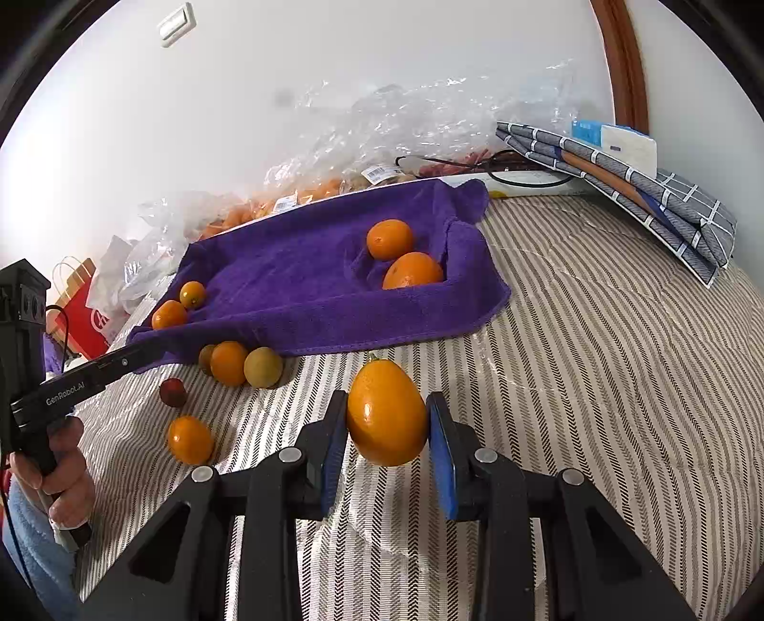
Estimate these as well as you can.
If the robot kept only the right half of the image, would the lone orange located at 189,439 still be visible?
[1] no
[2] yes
1
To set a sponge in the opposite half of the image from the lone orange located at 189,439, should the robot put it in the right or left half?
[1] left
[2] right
2
